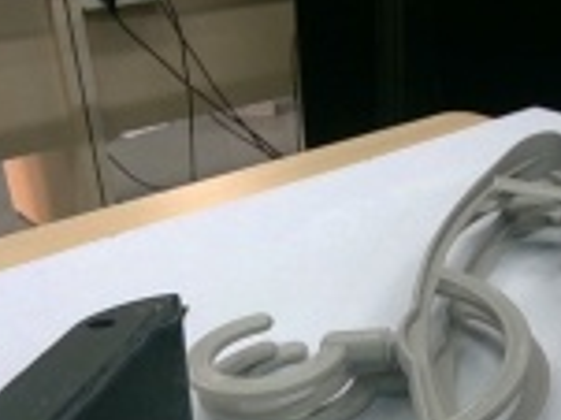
the spot at pixel (x=473, y=91) or the spot at pixel (x=440, y=336) in front = spot at pixel (x=440, y=336)
distant one of the spot at pixel (x=299, y=399), the spot at pixel (x=499, y=24) = spot at pixel (x=499, y=24)
lens-to-spot at pixel (x=239, y=295) distance (m) = 0.426
estimated depth of the spot at pixel (x=328, y=414) (m) = 0.317
the spot at pixel (x=384, y=388) to the spot at pixel (x=499, y=24) dist (m) = 1.127
the spot at pixel (x=384, y=388) depth estimate (m) = 0.331
3D dist the spot at pixel (x=473, y=91) to the spot at pixel (x=299, y=399) (m) = 1.212
